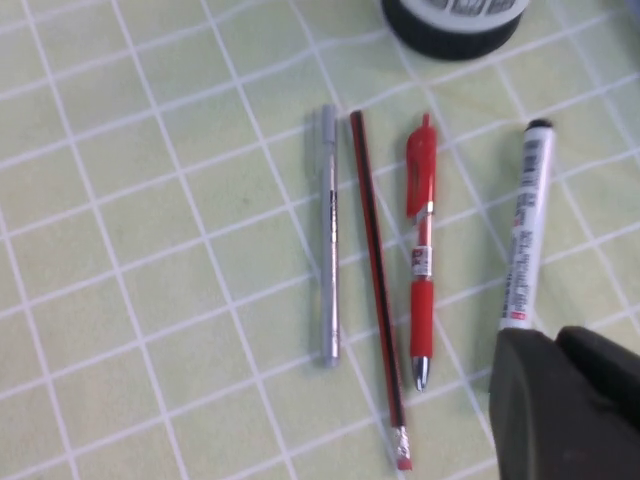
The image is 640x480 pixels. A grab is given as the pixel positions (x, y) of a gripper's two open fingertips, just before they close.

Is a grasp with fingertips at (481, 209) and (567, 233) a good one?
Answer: Yes

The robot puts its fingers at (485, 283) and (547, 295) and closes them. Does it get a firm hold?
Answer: Yes

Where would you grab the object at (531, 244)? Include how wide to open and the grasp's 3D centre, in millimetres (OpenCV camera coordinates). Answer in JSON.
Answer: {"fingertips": [[488, 219], [559, 231]], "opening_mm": 37, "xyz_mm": [110, -12, 318]}

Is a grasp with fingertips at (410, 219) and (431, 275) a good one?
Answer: No

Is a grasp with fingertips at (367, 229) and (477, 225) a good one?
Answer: Yes

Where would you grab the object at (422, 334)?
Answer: [[390, 246], [451, 248]]

